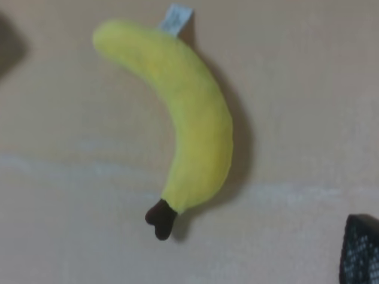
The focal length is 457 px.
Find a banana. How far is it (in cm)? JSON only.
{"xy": [183, 118], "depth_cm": 34.4}
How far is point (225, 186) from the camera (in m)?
0.378
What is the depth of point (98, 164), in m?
0.391
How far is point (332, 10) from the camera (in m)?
0.376
